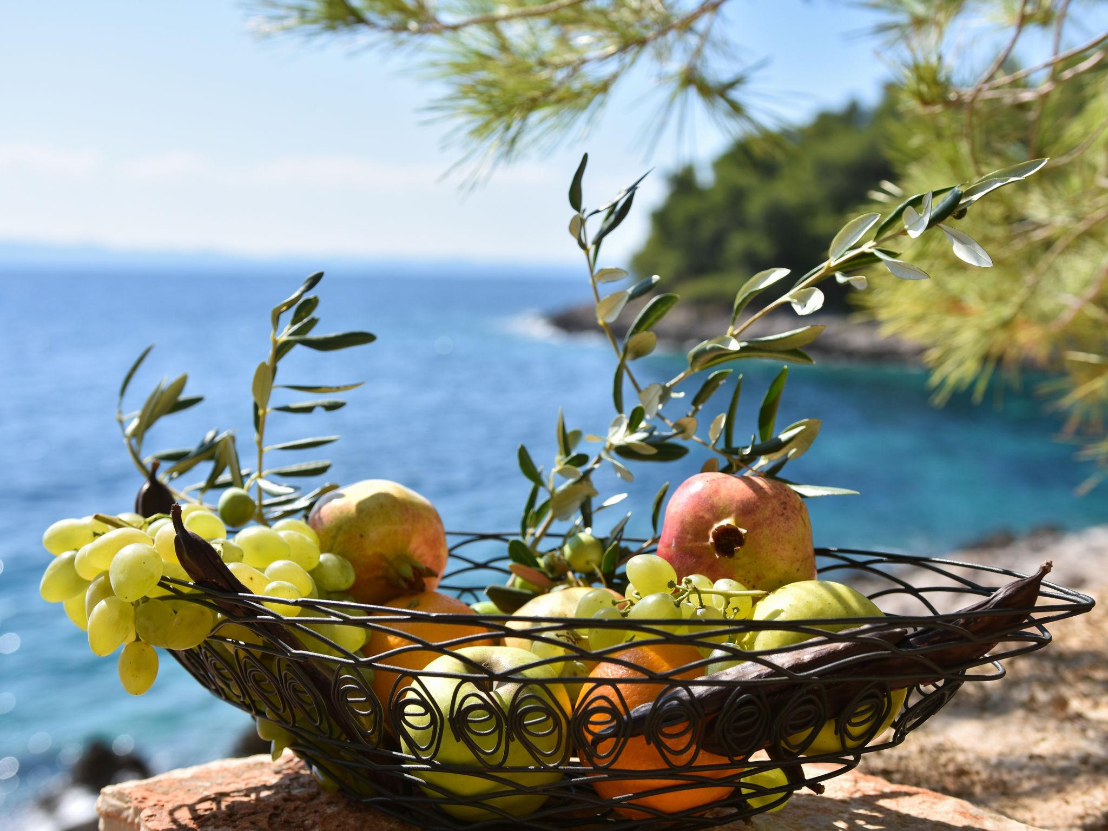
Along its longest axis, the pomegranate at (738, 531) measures 7.1 cm.
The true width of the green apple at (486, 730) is 7.2 cm.
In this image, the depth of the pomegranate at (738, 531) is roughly 52.5 cm.
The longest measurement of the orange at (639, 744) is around 7.1 cm.
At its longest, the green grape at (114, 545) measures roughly 2.7 cm.
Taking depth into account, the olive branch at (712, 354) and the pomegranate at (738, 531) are 9.0 cm apart.
